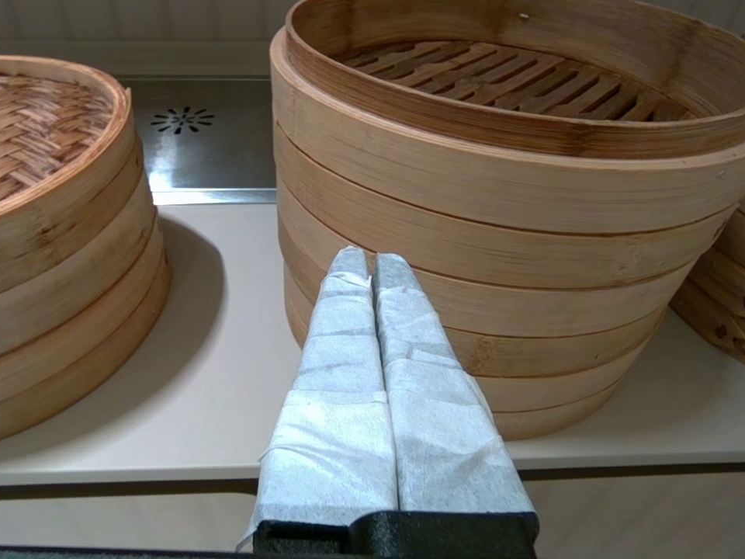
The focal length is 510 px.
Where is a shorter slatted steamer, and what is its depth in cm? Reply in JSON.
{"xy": [529, 148], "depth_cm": 19.3}
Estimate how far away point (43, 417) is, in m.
0.31
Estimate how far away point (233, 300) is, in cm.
39.6
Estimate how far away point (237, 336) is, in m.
0.37
